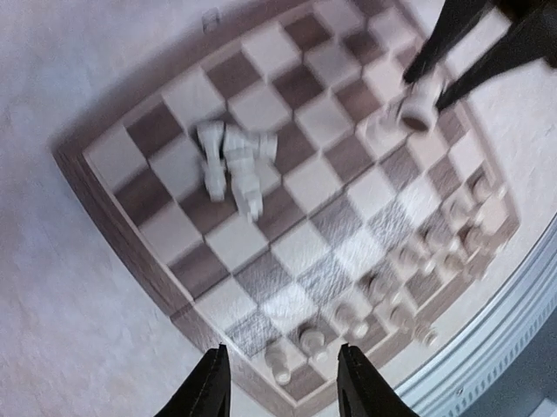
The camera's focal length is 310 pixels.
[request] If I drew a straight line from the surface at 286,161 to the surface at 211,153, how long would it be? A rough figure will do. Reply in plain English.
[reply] distance from the surface at 286,161 to the surface at 211,153 is roughly 5 centimeters
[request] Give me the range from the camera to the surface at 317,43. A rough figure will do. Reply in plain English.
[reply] The surface at 317,43 appears at a camera distance of 19 centimeters.
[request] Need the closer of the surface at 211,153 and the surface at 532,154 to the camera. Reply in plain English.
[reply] Looking at the surface at 211,153 and the surface at 532,154, the camera sits closer to the surface at 211,153.
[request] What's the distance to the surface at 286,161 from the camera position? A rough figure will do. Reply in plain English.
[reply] Relative to the camera, the surface at 286,161 sits at a depth of 20 centimeters.
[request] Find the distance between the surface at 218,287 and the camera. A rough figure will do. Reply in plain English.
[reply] The photo places the surface at 218,287 at a depth of 19 centimeters.
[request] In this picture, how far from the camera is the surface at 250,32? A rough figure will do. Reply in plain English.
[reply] Looking through the camera, the surface at 250,32 is about 18 centimeters away.
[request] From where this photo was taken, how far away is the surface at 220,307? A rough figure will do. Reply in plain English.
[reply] The photo places the surface at 220,307 at a depth of 20 centimeters.
